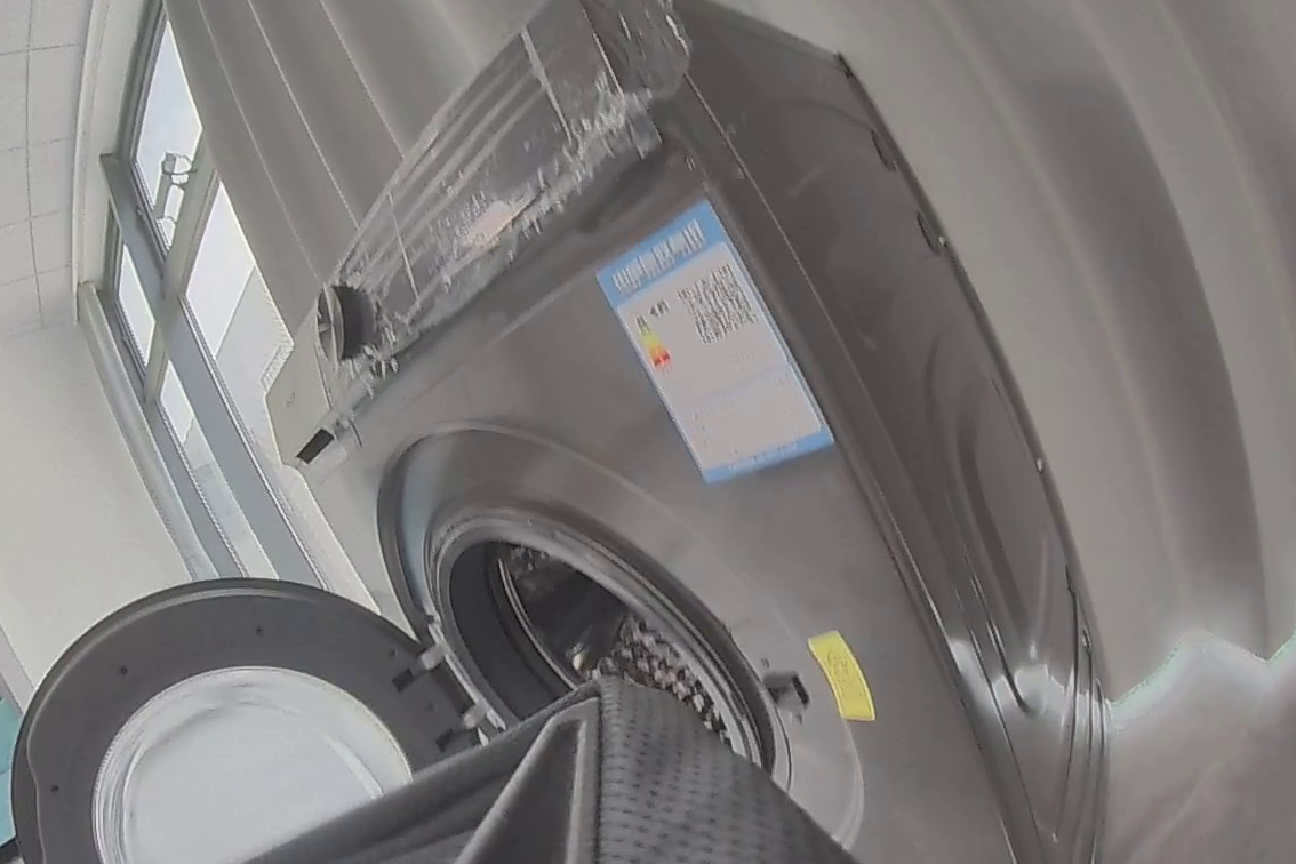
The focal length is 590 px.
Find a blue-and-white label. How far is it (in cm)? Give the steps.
Position in the image: (682, 296)
Edge pixels: (653, 237), (769, 464)
Size in the image = sqrt((769 - 653)**2 + (464 - 237)**2) = 255 px
Actual size ~ 10.9 cm
Distance from the camera = focal length * actual size / size in the image = 590 * 10.9 / 255 = 25.2 cm
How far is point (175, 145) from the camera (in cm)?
195.8
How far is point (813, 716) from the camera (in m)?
0.30
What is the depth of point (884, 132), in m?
0.50
